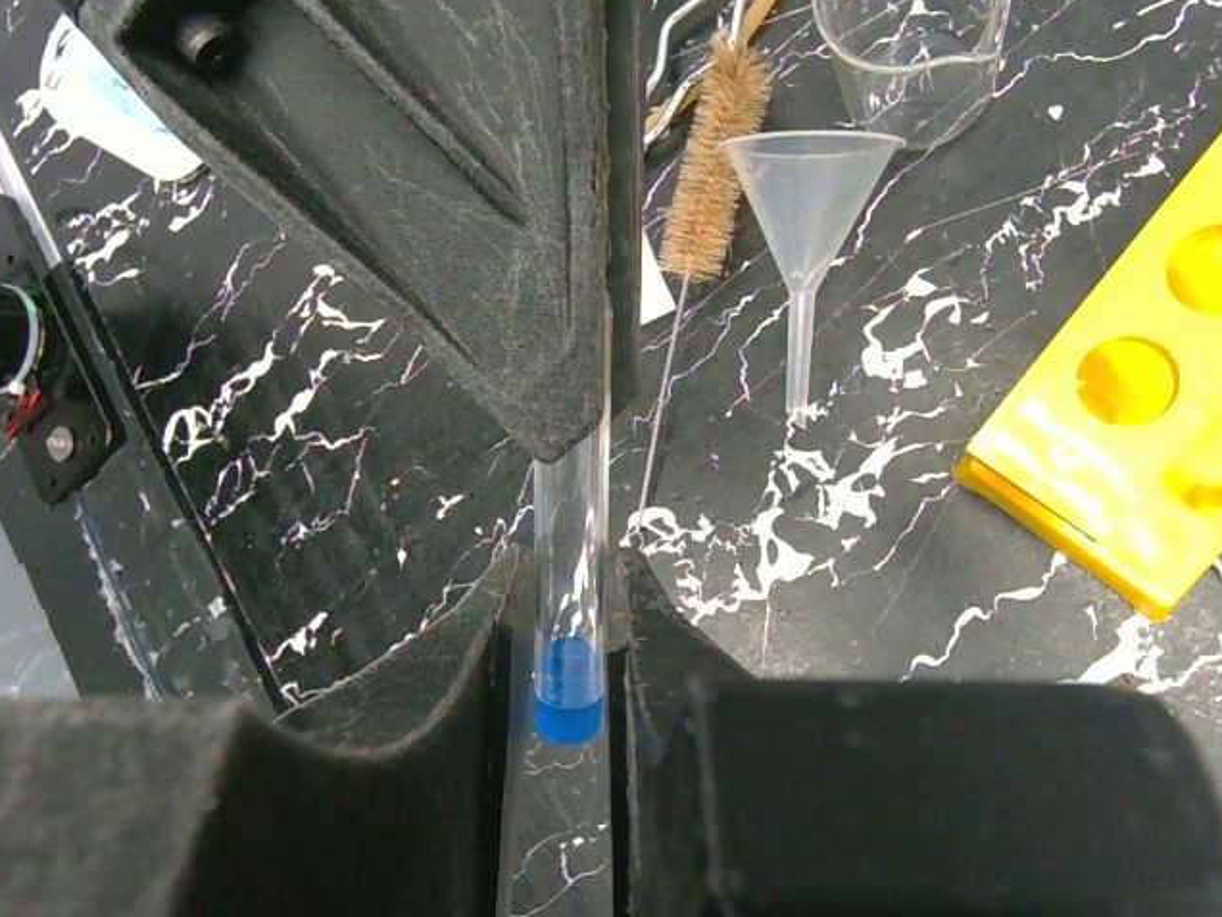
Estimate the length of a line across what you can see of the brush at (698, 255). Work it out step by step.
Physical size ≈ 2.4 cm
Endpoints: (663, 247), (723, 262)
Apparent size = √((723 - 663)² + (262 - 247)²) = 62 px
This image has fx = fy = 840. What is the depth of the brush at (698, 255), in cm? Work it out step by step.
Depth = focal length × physical size / apparent size = 840 × 2.4 / 62 = 32.5 cm
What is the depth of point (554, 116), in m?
0.108
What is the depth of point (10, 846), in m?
0.030
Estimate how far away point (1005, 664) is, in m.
0.284
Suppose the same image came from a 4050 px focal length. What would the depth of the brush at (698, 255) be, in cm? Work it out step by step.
Depth = focal length × physical size / apparent size = 4050 × 2.4 / 62 = 156.8 cm
